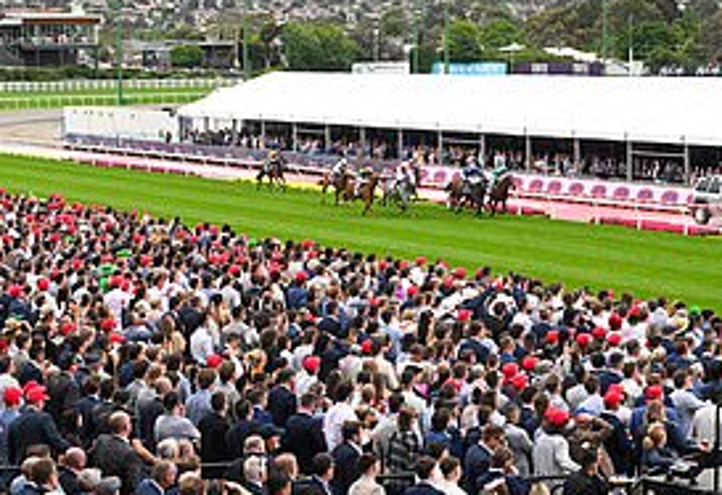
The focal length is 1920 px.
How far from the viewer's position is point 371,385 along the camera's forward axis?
17615 millimetres

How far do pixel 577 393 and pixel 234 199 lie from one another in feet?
131

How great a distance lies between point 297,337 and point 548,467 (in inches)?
229

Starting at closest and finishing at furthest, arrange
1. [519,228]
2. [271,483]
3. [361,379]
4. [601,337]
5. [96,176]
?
[271,483]
[361,379]
[601,337]
[519,228]
[96,176]

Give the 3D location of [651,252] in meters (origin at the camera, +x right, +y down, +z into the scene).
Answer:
(6.53, 0.13, 43.81)

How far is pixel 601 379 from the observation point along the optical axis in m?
18.9

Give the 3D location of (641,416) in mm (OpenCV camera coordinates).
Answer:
(2650, 1606, 18402)

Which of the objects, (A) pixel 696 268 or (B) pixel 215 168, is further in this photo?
(B) pixel 215 168

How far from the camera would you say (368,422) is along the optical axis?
1629cm

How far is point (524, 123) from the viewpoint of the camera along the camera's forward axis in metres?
66.4

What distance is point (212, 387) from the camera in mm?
18220

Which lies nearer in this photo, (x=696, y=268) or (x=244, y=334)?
(x=244, y=334)

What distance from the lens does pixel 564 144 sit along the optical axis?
6738 centimetres

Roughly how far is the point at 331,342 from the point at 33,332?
10.7ft

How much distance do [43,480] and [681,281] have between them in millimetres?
27203

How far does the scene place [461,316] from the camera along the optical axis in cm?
2376

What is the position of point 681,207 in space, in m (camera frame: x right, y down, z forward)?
(8.73, -1.08, 53.31)

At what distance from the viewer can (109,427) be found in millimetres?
15514

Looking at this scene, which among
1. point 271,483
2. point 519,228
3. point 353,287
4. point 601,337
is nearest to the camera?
point 271,483

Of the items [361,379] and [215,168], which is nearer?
[361,379]

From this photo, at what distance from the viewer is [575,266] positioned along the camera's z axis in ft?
136

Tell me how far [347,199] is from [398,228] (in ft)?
24.2

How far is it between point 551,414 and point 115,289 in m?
10.5
